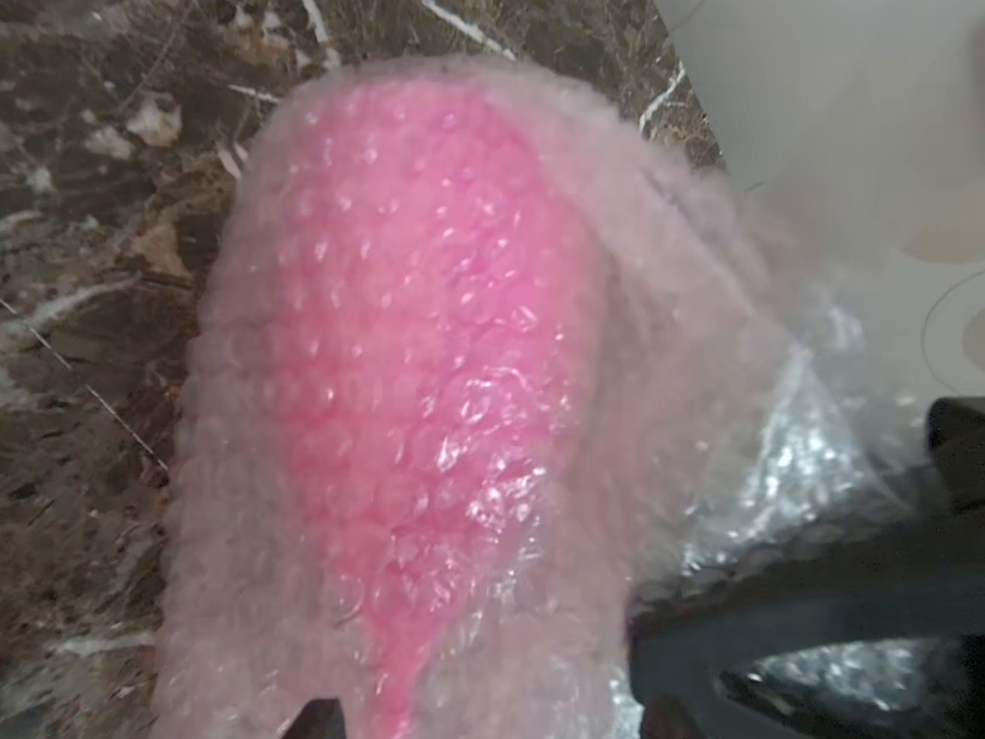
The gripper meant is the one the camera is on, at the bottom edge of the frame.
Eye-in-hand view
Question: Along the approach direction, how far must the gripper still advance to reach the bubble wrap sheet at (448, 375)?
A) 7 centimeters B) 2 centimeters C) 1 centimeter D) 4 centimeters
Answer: D

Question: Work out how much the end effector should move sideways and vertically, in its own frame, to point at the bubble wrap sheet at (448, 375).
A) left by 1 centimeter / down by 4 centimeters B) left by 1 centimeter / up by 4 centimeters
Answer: B

